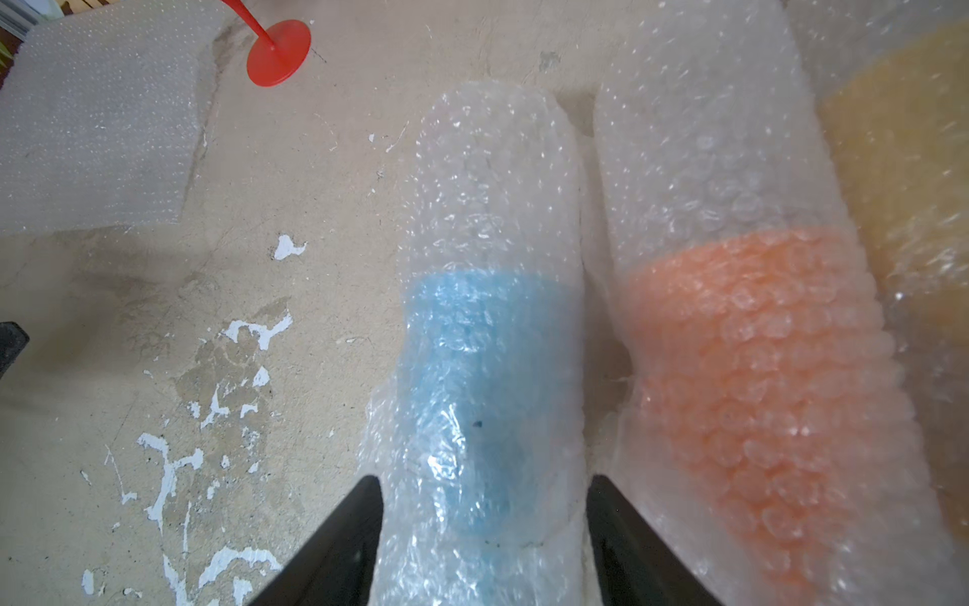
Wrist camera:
Operator: Shift the hand to face the orange goblet at (x=760, y=367): how much over and up or down?
[A] 8.8 cm to the left, then 2.2 cm down [B] 8.8 cm to the right, then 2.2 cm up [C] 8.8 cm to the left, then 2.2 cm up [D] 8.8 cm to the right, then 2.2 cm down
Robot: B
Operator: Along the line the hand is pointing, how far ahead of the fingertips does the orange goblet at (x=760, y=367) lie?
[A] 1.5 cm [B] 8.3 cm [C] 2.7 cm [D] 4.7 cm
Robot: C
Operator: What vertical jog, in the gripper's frame, puts the fingertips in line with the light blue goblet at (x=487, y=367)?
Robot: 0.9 cm up
Operator: how far ahead along the gripper direction is the light blue goblet at (x=487, y=367)
[A] 1.9 cm [B] 2.9 cm [C] 4.3 cm
Robot: C
